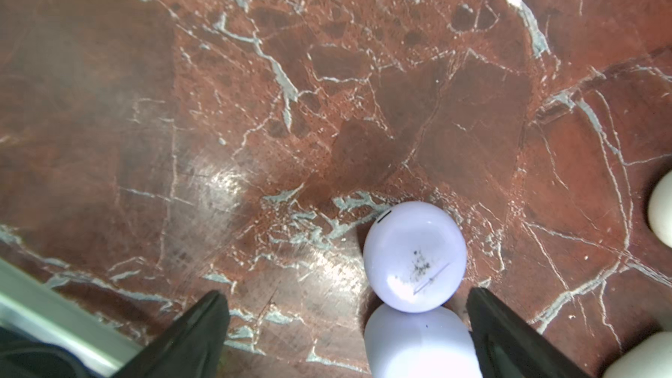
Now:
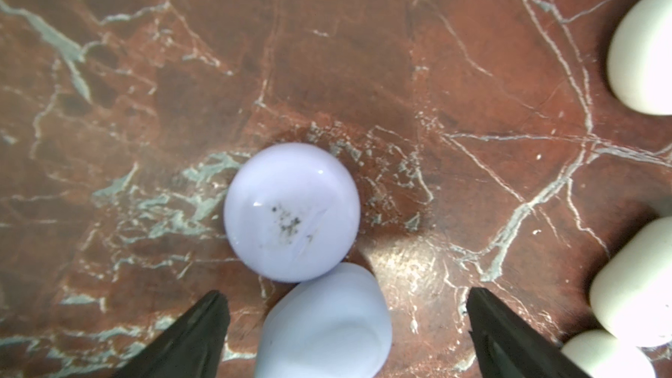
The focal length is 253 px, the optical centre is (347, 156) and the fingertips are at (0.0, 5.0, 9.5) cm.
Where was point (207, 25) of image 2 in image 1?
[388, 100]
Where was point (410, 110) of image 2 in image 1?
[506, 198]
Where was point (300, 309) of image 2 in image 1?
[404, 334]
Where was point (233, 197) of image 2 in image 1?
[383, 233]
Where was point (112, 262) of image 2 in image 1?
[255, 255]
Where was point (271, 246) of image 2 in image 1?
[403, 279]
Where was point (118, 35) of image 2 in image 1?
[326, 90]
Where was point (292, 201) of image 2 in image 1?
[428, 250]
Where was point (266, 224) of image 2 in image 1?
[406, 261]
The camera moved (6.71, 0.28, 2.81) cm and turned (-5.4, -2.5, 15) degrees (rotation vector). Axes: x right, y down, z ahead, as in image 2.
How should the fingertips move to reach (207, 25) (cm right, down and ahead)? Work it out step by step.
In image 1: (388, 100)
Lens distortion: small
With the camera's turn undone = (388, 100) rotated by (5.4, 2.5, -15) degrees = (381, 64)
Shift in x = 381 - 207 = 174 px
Pixels from centre = 381 - 347 = 34 px
Depth = (focal length × move right - pixels from centre × move ahead) / shift = (253 × 6.71 - 34 × 2.81) / 174 = (1697.63 - 95.54) / 174 = 1602.09 / 174 = 9.2 cm
Right of the camera ≈ -5.1 cm
Down from the camera ≈ -4.5 cm
Offset = (right, down, depth) - fingertips = (-5.1, -4.5, 9.2) - (0.0, 5.0, 9.5) = (-5.1, -9.5, -0.3) cm
Between the fingers? no
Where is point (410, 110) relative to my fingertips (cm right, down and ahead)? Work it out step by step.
In image 1: (506, 198)
Lens distortion: small
With the camera's turn undone = (506, 198) rotated by (5.4, 2.5, -15) degrees = (524, 130)
Shift in x = 524 - 410 = 114 px
Pixels from centre = 524 - 347 = 177 px
Depth = (focal length × move right - pixels from centre × move ahead) / shift = (253 × 6.71 - 177 × 2.81) / 114 = (1697.63 - 497.37) / 114 = 1200.26 / 114 = 10.5 cm
Right of the camera = (x - centre x) × depth / focal length = (410 - 347) × 10.5 / 253 = 2.6 cm
Down from the camera = (y - centre y) × depth / focal length = (110 - 156) × 10.5 / 253 = -1.9 cm
Offset = (right, down, depth) - fingertips = (2.6, -1.9, 10.5) - (0.0, 5.0, 9.5) = (2.6, -6.9, 1.0) cm
Between the fingers? no
